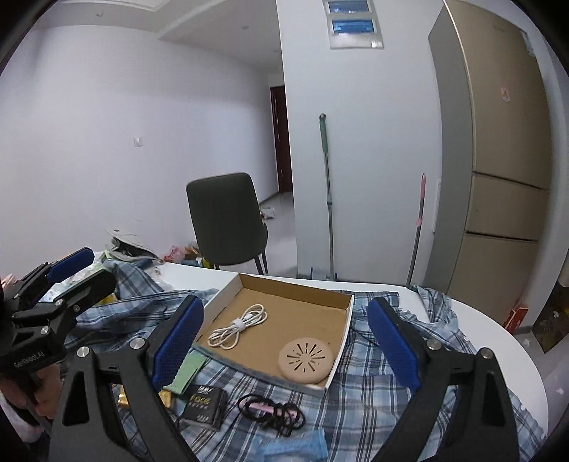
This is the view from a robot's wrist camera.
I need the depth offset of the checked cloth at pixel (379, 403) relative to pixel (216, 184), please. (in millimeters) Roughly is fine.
Around -812 millimeters, I think.

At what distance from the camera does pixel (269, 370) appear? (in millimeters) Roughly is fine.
Close to 284 millimeters.

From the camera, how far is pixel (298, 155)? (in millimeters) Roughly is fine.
It's roughly 1321 millimeters from the lens.

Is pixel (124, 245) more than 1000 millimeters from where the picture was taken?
No

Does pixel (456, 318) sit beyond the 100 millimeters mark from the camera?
Yes

